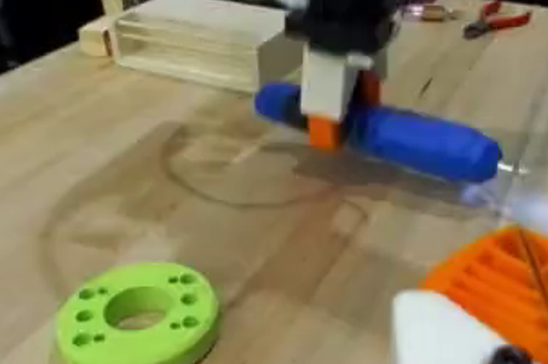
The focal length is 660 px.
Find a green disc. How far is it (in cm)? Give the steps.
Location: (137, 319)
Edge pixels: (56, 326), (217, 326)
Size in pixels = 217 - 56 = 161 px
Physical size ~ 8.7 cm
Distance from the camera = focal length * physical size / size in pixels = 660 * 8.7 / 161 = 35.7 cm
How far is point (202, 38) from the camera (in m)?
0.678
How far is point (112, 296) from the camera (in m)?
0.383
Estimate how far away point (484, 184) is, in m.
0.534
